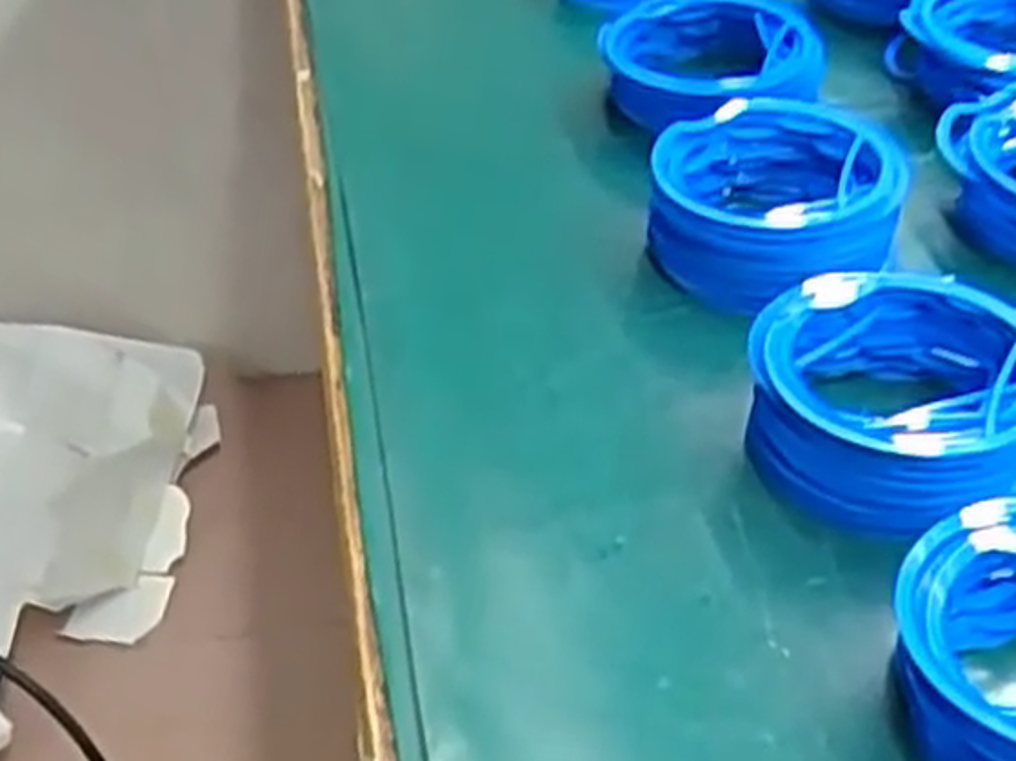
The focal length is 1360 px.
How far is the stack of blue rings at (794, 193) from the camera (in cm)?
55.5
